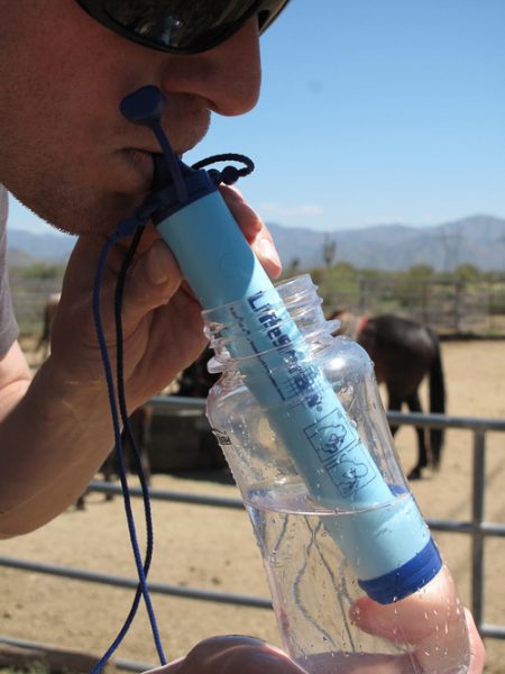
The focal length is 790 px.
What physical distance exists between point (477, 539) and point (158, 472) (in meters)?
5.30

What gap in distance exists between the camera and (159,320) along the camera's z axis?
128 centimetres

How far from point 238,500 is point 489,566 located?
238cm

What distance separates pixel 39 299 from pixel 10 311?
2089 centimetres

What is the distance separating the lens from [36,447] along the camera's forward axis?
1.31 metres

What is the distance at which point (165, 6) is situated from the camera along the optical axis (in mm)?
925

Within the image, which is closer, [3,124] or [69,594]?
[3,124]

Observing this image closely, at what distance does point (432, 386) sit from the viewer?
8.80m

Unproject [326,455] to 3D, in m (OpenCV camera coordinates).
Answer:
(0.07, 0.12, 0.81)

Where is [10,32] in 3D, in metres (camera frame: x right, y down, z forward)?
(-0.29, -0.36, 0.94)

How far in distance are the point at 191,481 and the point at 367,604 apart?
7.15 meters

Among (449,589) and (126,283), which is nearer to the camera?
(449,589)

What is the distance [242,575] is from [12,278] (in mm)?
21809

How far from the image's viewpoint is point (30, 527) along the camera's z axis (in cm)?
146

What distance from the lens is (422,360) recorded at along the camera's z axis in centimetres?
900

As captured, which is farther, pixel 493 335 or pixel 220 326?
pixel 493 335

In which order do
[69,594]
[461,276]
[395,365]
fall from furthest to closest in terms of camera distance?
[461,276], [395,365], [69,594]

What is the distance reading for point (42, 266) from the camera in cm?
4969

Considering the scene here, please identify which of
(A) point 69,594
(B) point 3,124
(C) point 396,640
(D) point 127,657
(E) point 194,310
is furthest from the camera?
(A) point 69,594

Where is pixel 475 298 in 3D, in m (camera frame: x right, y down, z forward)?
(6.24, -1.08, 22.22)

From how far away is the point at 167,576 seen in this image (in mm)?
5141

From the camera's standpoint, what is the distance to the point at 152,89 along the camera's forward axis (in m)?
0.92

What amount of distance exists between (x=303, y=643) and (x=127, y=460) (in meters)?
7.09
